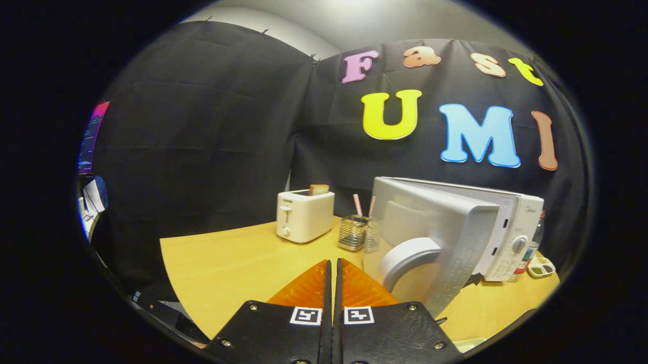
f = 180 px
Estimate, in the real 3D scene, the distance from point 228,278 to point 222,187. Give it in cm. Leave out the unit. 65.6
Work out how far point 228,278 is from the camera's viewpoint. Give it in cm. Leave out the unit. 27.4
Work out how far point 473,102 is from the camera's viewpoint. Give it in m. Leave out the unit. 0.469
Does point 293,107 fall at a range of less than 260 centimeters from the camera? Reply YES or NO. YES
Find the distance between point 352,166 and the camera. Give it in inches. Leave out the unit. 34.0
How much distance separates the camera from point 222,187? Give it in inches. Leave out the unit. 31.9
